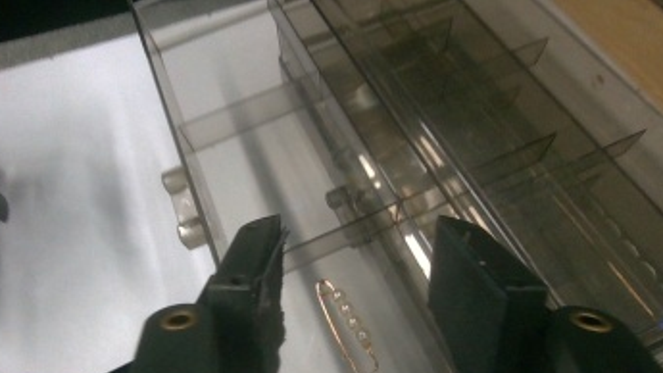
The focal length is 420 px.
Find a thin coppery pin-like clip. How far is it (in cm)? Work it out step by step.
Pixel: (329, 295)
Endpoints: (332, 335), (359, 321)
Size in the image = sqrt((359 - 332)^2 + (335 - 321)^2) = 30 px
Actual size: about 1.6 cm
Distance = focal length * actual size / size in the image = 420 * 1.6 / 30 = 22.4 cm
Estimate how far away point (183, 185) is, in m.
0.161
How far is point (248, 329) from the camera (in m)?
0.071
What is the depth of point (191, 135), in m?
0.178
